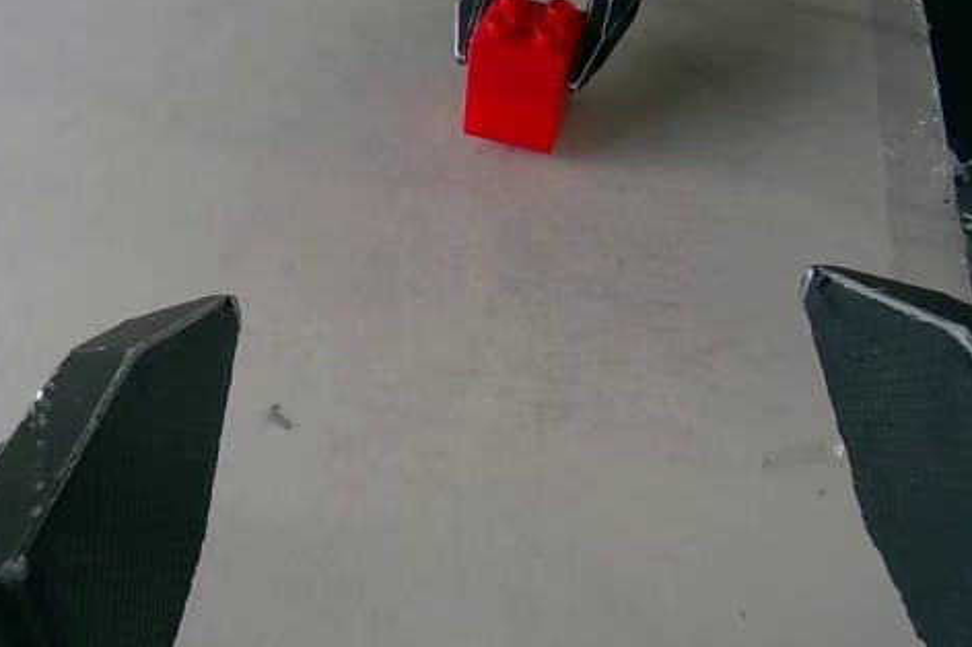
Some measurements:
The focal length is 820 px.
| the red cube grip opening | 32 mm |
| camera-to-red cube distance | 252 mm |
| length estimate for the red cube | 45 mm |
